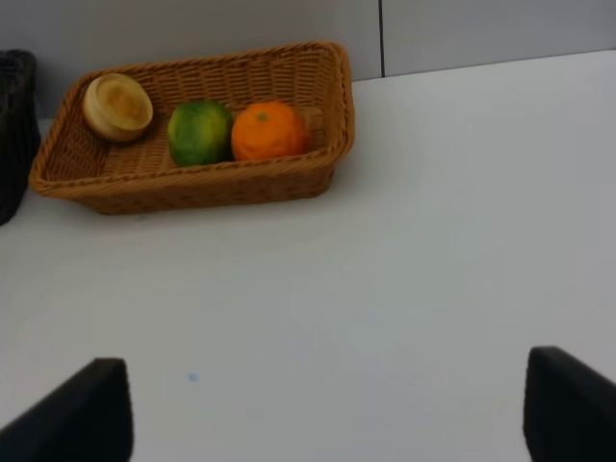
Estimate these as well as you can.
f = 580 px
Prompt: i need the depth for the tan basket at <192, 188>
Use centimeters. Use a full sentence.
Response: Relative to the camera, the tan basket at <192, 188> sits at a depth of 52.7 centimeters.

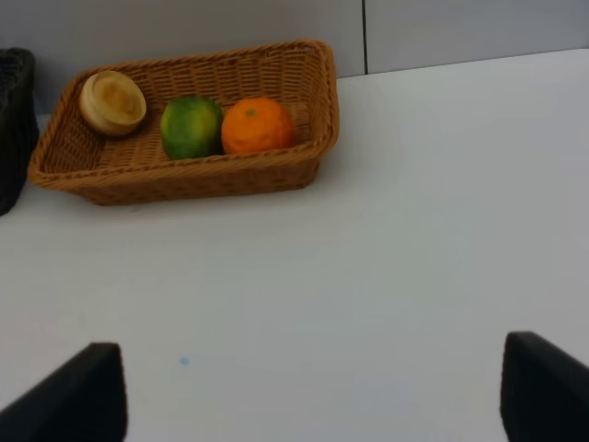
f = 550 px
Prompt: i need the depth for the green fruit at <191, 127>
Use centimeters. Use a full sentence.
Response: Relative to the camera, the green fruit at <191, 127> sits at a depth of 53.9 centimeters.

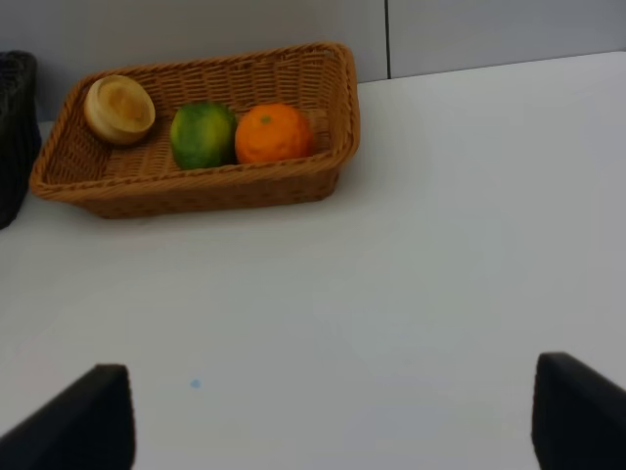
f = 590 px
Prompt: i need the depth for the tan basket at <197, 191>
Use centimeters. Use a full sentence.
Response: Relative to the camera, the tan basket at <197, 191> sits at a depth of 52.7 centimeters.

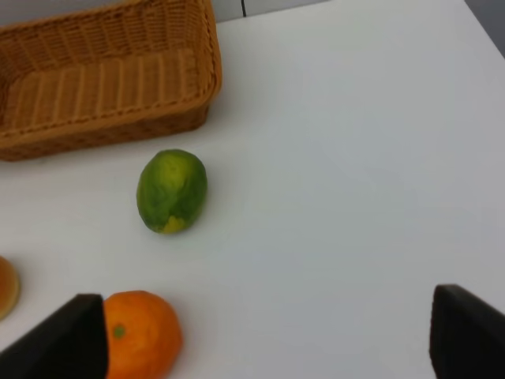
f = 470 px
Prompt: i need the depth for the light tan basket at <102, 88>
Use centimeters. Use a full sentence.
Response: Relative to the camera, the light tan basket at <102, 88> sits at a depth of 58.2 centimeters.

